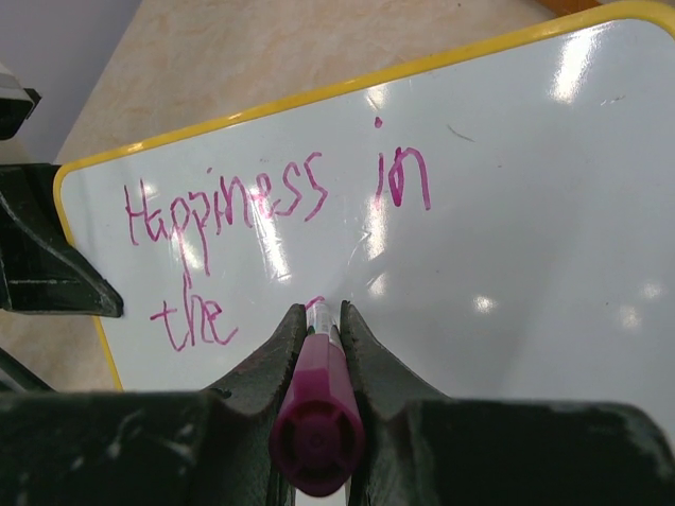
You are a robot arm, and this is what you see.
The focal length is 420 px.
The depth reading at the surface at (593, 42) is 14.7 cm.
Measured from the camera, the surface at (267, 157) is 21.2 cm away.
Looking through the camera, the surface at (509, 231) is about 17.4 cm away.
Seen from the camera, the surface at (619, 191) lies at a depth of 15.5 cm.
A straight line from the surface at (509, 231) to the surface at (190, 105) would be 50.0 cm long.
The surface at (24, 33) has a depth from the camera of 64.2 cm.
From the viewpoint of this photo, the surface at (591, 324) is 16.9 cm away.
